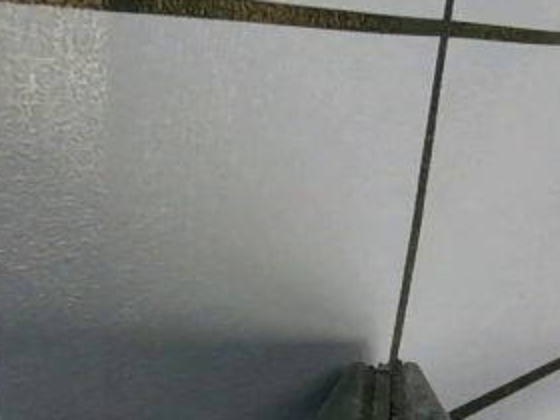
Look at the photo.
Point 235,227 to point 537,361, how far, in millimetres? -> It's about 124 millimetres.
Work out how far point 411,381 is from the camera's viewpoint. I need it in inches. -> It's roughly 4.9 inches from the lens.
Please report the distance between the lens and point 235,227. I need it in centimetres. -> Somewhere near 11.4 centimetres.
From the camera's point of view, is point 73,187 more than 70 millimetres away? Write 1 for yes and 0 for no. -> 1
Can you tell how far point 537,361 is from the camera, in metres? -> 0.204 metres from the camera.
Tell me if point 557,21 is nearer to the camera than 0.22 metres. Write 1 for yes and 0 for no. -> 1
